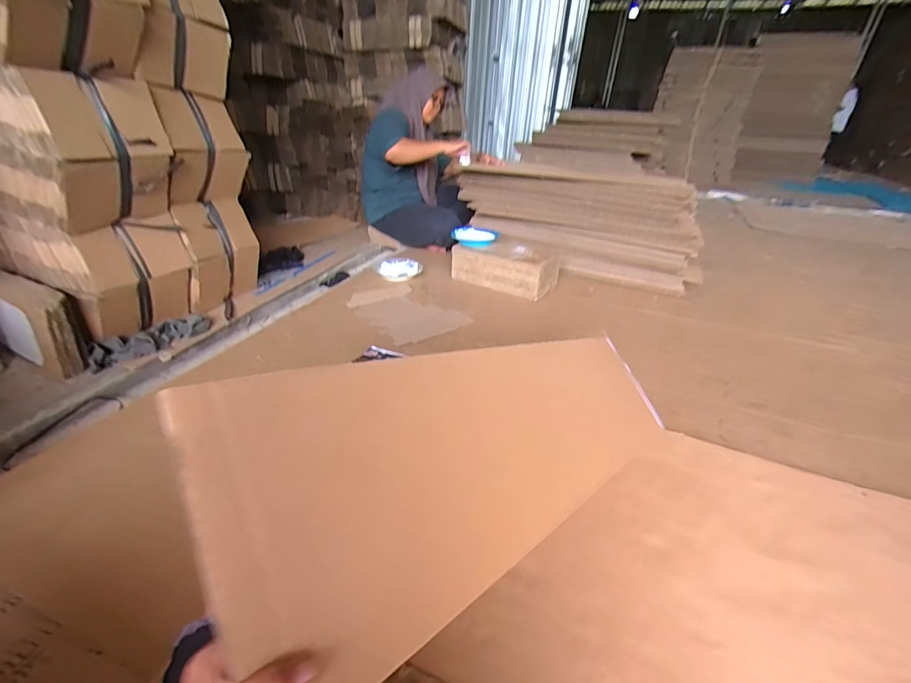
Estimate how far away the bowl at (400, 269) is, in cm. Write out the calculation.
Edges: (377, 269), (423, 269)
True span ≈ 19.6 cm
Span in the image = 423 - 377 = 46 px
Focal length ≈ 420 px
Distance from the camera = focal length × true span / span in the image = 420 × 19.6 / 46 = 179.0 cm
